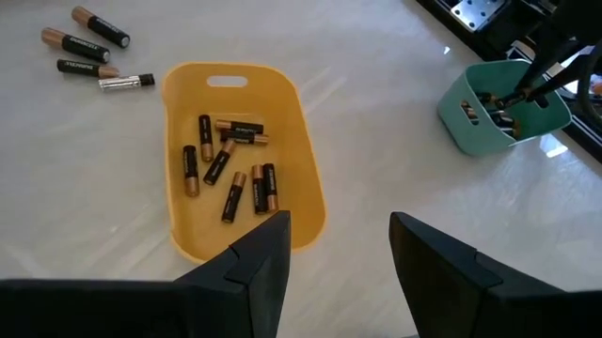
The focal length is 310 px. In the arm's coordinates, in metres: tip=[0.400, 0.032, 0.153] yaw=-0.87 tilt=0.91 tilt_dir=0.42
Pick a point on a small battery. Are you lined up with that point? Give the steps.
Small battery: pixel (229, 214)
Spot straight below the gripper: (251, 288)
Gap right in the picture ≈ -0.024 m
Gap up in the picture ≈ 0.053 m
Picture right, in the arm's axes = (cos(yaw), sin(yaw)) = (cos(-0.87), sin(-0.87)) = (0.645, -0.764)
Picture up, in the arm's axes = (-sin(yaw), cos(yaw)) = (0.764, 0.645)
Move = gap right × picture right + gap up × picture up = -0.024 × (0.645, -0.764) + 0.053 × (0.764, 0.645) = (0.025, 0.053) m
New position = tip + move = (0.400, 0.032) + (0.025, 0.053) = (0.425, 0.085) m
Length of the move = √(0.025² + 0.053²) = 0.059 m
Lined up (within 0.02 m)? 0.059 ≥ 0.02, so no
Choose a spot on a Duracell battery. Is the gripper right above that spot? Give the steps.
Duracell battery: pixel (59, 40)
Spot straight below the gripper: (251, 288)
Gap right in the picture ≈ -0.185 m
Gap up in the picture ≈ 0.187 m
Picture right, in the arm's axes = (cos(yaw), sin(yaw)) = (cos(-0.87), sin(-0.87)) = (0.645, -0.764)
Picture up, in the arm's axes = (-sin(yaw), cos(yaw)) = (0.764, 0.645)
Move = gap right × picture right + gap up × picture up = -0.185 × (0.645, -0.764) + 0.187 × (0.764, 0.645) = (0.024, 0.262) m
New position = tip + move = (0.400, 0.032) + (0.024, 0.262) = (0.424, 0.294) m
Length of the move = √(0.024² + 0.262²) = 0.263 m
Lined up (within 0.02 m)? 0.263 ≥ 0.02, so no
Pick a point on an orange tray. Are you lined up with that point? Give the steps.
Orange tray: pixel (260, 101)
Spot straight below the gripper: (251, 288)
Gap right in the picture ≈ -0.012 m, ignoring height (the point only appears right of the landing spot because of the viewpoint)
Gap up in the picture ≈ 0.162 m
Picture right, in the arm's axes = (cos(yaw), sin(yaw)) = (cos(-0.87), sin(-0.87)) = (0.645, -0.764)
Picture up, in the arm's axes = (-sin(yaw), cos(yaw)) = (0.764, 0.645)
Move = gap right × picture right + gap up × picture up = -0.012 × (0.645, -0.764) + 0.162 × (0.764, 0.645) = (0.116, 0.114) m
New position = tip + move = (0.400, 0.032) + (0.116, 0.114) = (0.516, 0.146) m
Length of the move = √(0.116² + 0.114²) = 0.163 m
Lined up (within 0.02 m)? 0.163 ≥ 0.02, so no
